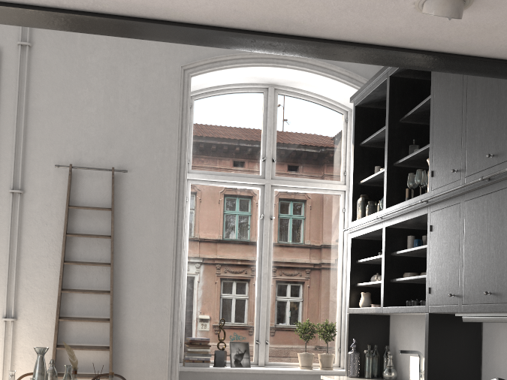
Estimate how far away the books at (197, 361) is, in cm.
661.0
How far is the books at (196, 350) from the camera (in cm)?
663.5
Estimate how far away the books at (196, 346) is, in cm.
663.1
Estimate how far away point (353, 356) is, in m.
6.014
